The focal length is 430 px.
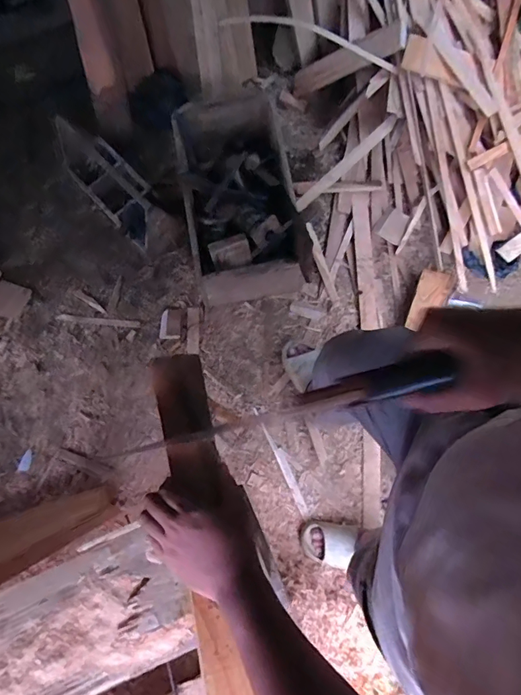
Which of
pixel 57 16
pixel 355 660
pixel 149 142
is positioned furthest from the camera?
pixel 57 16

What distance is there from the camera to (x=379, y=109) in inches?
60.63

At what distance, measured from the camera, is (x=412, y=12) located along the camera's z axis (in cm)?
144.4

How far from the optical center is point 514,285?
1347mm

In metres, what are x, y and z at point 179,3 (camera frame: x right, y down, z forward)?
(-0.263, -1.117, 1.392)

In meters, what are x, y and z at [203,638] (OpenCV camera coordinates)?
(-0.063, 0.326, 0.480)

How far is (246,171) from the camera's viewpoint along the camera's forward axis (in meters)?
1.32

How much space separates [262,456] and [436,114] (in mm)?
1230

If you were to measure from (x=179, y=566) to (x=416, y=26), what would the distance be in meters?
1.71

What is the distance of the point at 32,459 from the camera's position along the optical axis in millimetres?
1260

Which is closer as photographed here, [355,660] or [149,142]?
[355,660]

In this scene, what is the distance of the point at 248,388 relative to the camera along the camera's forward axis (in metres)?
1.32

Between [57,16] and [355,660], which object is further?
[57,16]

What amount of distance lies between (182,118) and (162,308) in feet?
1.91

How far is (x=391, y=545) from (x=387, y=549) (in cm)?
1.1

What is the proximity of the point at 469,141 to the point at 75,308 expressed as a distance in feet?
4.58

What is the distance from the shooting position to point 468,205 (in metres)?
1.35

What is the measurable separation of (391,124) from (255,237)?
65.5 centimetres

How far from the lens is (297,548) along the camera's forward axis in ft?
4.02

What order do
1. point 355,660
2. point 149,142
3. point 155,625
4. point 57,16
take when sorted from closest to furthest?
point 155,625, point 355,660, point 149,142, point 57,16

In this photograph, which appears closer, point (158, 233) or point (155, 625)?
point (155, 625)

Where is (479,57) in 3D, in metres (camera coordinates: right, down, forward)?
(0.706, -0.937, 1.384)

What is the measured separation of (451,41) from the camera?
1402 mm
